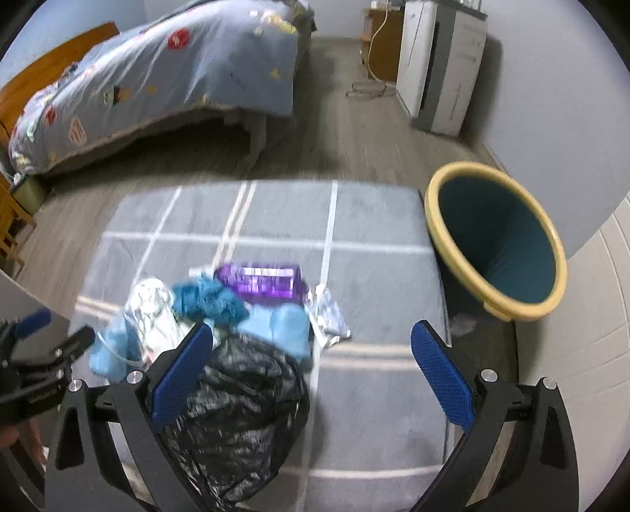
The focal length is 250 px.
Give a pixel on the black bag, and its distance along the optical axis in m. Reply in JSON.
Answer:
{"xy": [243, 412], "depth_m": 0.144}

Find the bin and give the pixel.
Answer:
(552, 244)

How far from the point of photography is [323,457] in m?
0.166

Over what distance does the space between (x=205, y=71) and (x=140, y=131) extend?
0.402 m

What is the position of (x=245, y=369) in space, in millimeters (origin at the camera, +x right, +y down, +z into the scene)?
(-50, 82, 160)

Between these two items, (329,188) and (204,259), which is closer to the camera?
(204,259)

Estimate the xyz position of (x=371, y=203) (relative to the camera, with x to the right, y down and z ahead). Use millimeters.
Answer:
(75, -69, 316)

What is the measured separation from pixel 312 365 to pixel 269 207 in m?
0.205

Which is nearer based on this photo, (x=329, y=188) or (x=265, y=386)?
(x=265, y=386)

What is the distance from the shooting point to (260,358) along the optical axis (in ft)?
0.560

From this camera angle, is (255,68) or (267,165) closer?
(255,68)

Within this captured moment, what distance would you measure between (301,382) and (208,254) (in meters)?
0.193

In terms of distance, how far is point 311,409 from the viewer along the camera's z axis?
19.2 cm

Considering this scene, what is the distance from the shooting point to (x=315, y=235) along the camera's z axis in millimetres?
293

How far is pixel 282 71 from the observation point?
50.5cm

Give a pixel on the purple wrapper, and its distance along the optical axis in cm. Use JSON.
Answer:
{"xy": [261, 282], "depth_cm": 23.7}

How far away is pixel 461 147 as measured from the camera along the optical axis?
815mm

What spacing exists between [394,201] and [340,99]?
0.973 metres

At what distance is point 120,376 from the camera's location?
0.590 ft

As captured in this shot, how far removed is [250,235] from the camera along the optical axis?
0.297 meters
